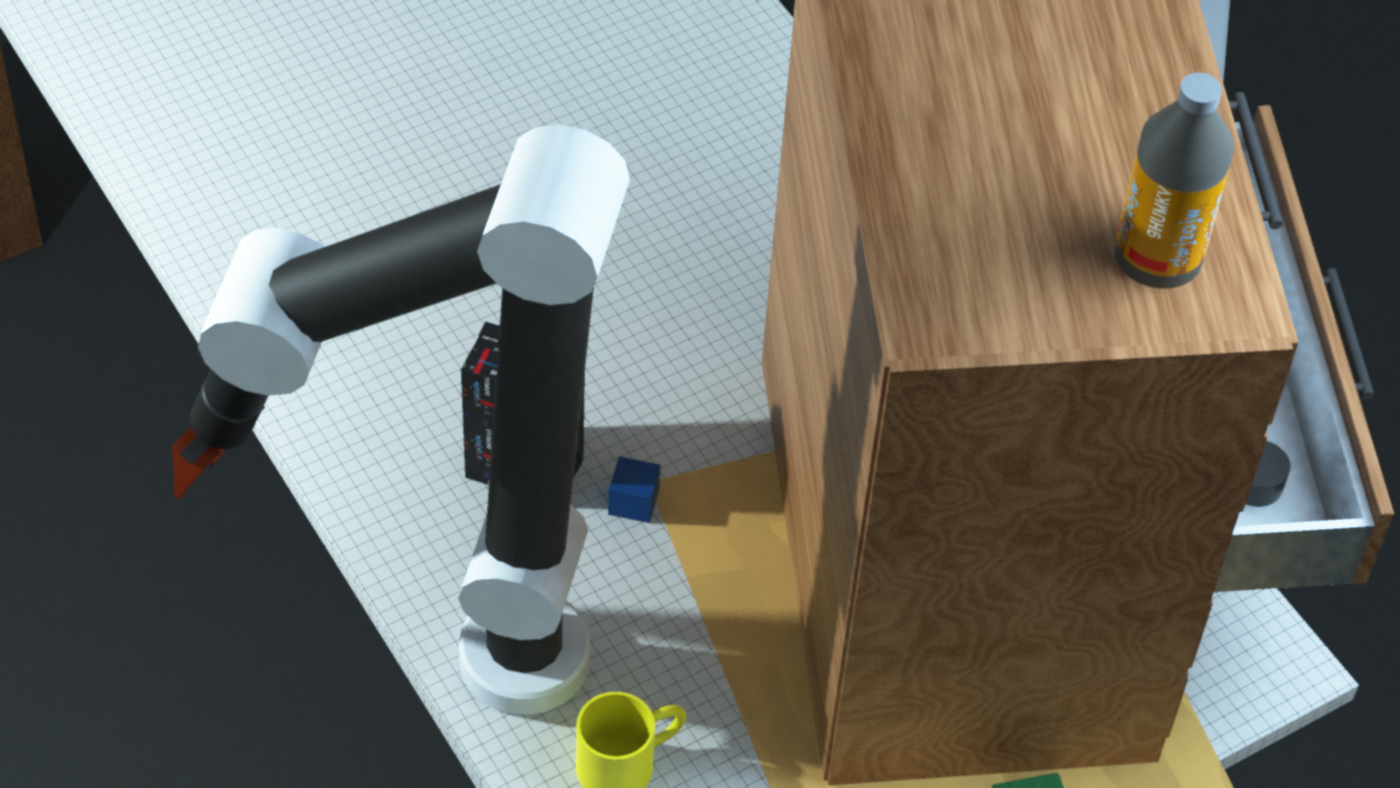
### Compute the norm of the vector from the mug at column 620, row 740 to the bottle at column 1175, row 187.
83 centimetres

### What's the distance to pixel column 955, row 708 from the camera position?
259 centimetres

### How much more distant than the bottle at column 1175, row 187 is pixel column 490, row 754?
53 centimetres

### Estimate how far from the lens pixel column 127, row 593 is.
385 centimetres

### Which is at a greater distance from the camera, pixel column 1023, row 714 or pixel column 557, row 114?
Pixel column 557, row 114

